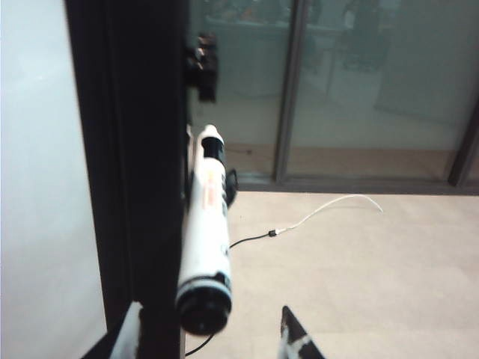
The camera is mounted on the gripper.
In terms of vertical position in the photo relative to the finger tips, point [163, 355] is further down.
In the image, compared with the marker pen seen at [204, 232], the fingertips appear lower.
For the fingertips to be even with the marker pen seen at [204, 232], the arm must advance 2 centimeters.
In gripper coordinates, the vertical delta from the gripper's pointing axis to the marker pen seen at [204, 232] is 1 centimeter up.
